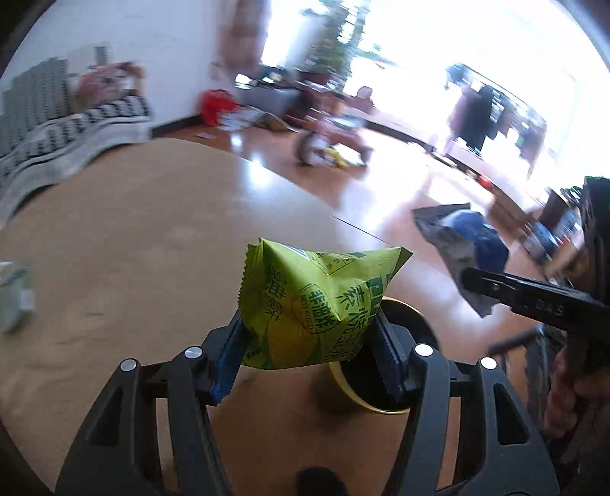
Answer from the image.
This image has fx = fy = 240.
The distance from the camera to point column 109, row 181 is 285 millimetres.
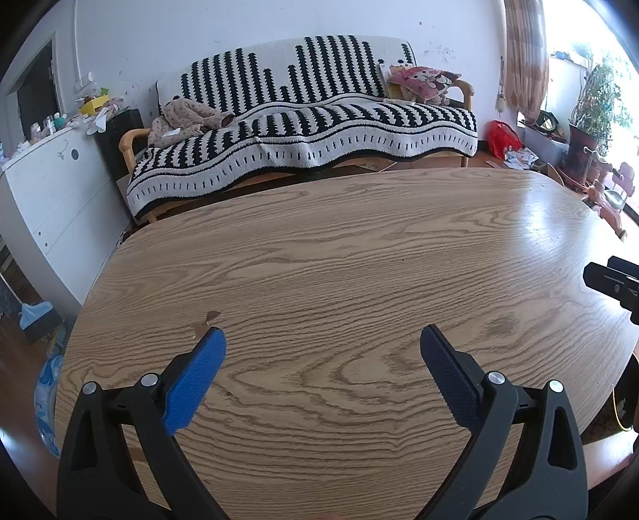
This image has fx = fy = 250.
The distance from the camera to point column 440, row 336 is 94 millimetres.
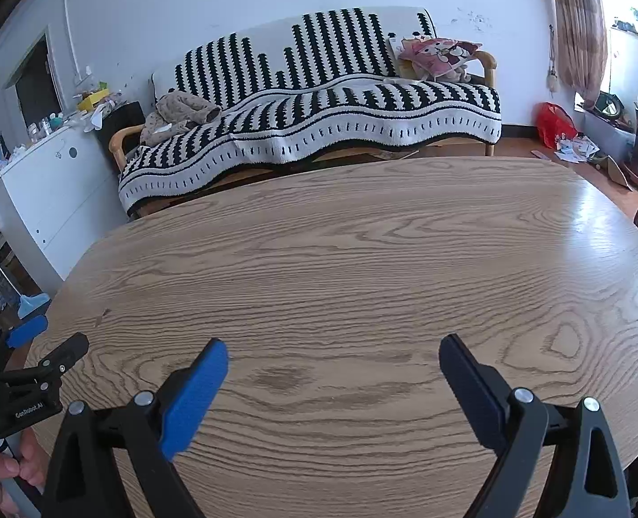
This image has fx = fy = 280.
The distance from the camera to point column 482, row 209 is 314 millimetres.
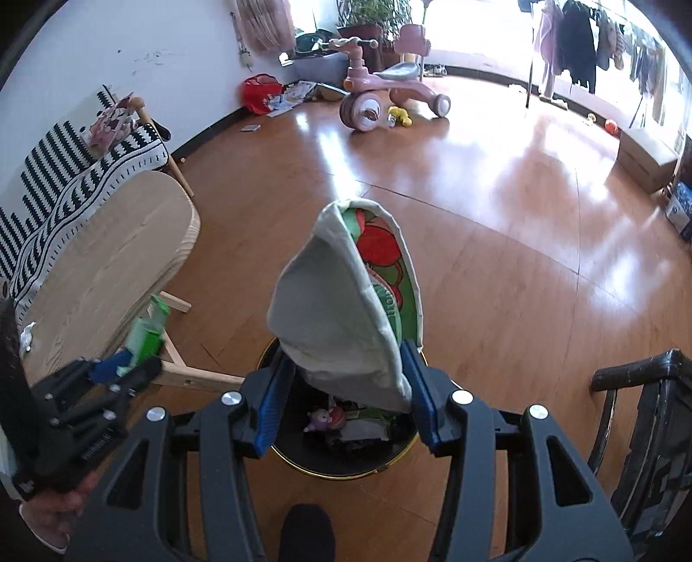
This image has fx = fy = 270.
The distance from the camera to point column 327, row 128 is 1335 millimetres.
